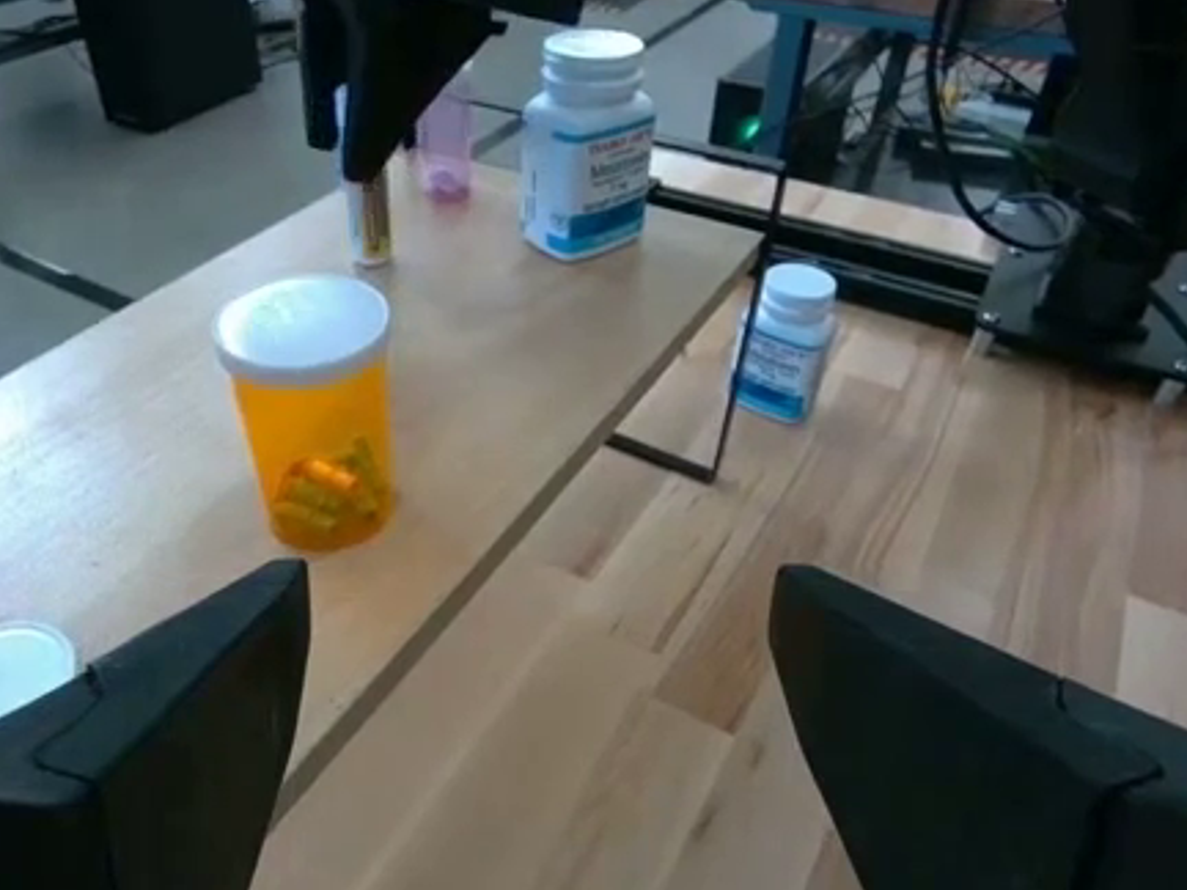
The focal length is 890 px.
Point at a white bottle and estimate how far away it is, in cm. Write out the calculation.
Location: (592, 113)
Opposite edges: (578, 255), (597, 31)
Span in pixels = sqrt((597 - 578)^2 + (255 - 31)^2) = 225 px
True span: about 8.6 cm
Depth = focal length * true span / span in pixels = 890 * 8.6 / 225 = 34.0 cm
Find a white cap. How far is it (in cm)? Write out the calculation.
Location: (298, 331)
Opposite edges: (215, 329), (386, 329)
Span in pixels = 386 - 215 = 171 px
True span: about 4.3 cm
Depth = focal length * true span / span in pixels = 890 * 4.3 / 171 = 22.4 cm
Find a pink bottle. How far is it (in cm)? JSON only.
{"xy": [451, 144], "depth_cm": 42.4}
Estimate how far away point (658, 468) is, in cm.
49.9
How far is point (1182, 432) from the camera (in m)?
0.52
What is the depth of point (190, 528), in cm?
25.6
